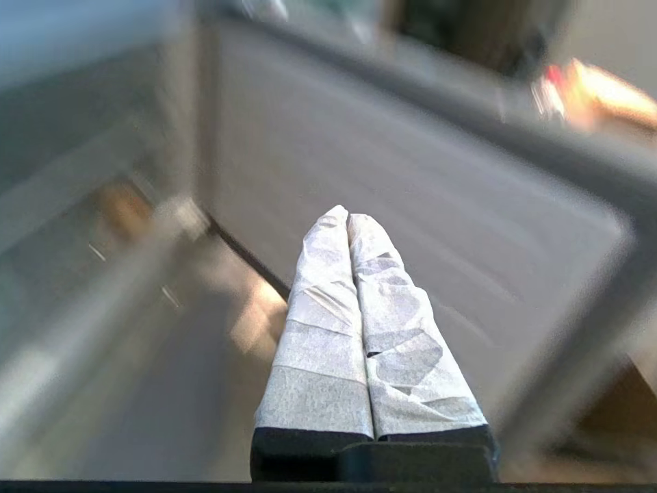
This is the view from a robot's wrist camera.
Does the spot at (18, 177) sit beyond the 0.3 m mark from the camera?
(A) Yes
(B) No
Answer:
(A)
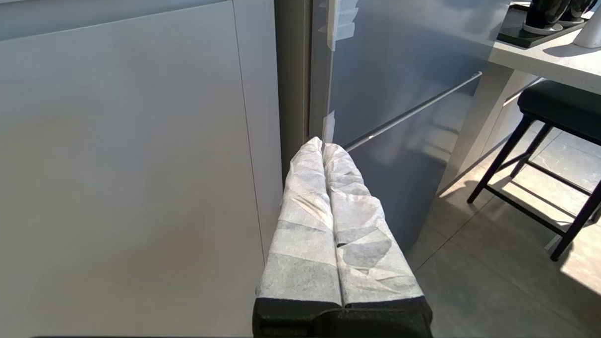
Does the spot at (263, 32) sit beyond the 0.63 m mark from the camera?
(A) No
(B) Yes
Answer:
(A)
